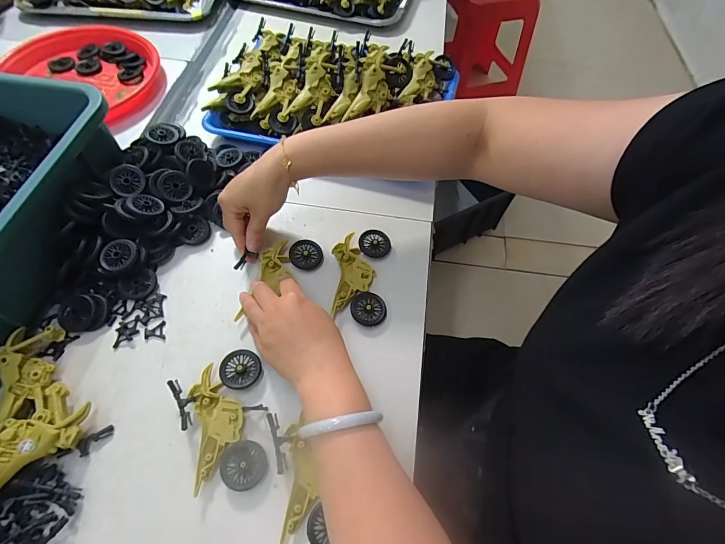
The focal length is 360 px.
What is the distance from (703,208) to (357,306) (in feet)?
0.918

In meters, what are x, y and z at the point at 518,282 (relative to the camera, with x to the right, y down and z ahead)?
(0.578, 0.041, 1.356)

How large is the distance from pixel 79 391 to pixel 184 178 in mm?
249

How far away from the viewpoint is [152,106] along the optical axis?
21.85 inches

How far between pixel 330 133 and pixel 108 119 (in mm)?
385

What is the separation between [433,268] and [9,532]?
122.9 centimetres

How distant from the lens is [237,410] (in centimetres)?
33.3

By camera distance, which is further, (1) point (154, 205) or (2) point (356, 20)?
(2) point (356, 20)

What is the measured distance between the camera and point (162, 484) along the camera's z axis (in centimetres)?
31.2

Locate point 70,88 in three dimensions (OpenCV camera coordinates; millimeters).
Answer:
(-332, -208, 411)

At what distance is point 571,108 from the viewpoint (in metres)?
0.301

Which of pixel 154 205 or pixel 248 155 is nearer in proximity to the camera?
pixel 154 205

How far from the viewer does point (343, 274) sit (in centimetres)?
41.1

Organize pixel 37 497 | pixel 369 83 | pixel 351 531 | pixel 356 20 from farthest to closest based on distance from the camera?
pixel 356 20
pixel 369 83
pixel 37 497
pixel 351 531

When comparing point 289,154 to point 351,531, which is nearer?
point 351,531

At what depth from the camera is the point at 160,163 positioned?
43.6cm

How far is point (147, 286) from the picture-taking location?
39.7 centimetres

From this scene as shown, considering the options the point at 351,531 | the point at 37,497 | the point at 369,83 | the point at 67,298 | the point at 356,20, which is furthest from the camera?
the point at 356,20

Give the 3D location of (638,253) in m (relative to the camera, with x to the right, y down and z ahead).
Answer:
(0.166, -0.011, 0.220)

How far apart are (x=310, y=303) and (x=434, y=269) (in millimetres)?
1073

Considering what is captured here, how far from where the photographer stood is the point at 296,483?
307mm

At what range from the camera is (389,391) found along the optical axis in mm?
356

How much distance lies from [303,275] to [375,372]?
0.135m
